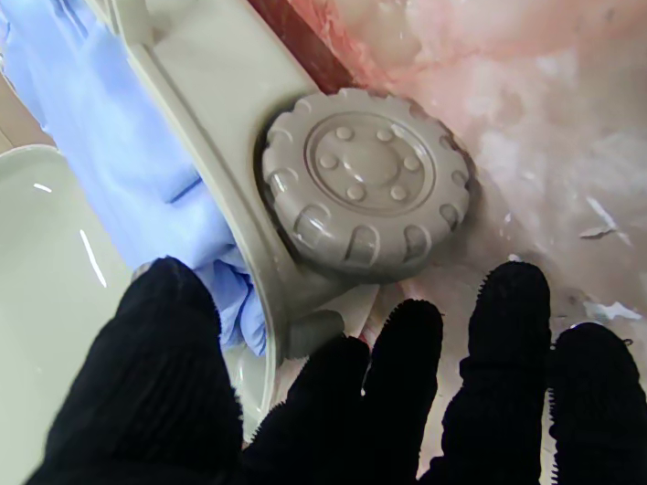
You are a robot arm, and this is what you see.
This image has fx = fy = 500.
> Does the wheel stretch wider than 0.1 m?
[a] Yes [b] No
b
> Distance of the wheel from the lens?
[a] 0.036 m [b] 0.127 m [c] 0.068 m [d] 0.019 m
b
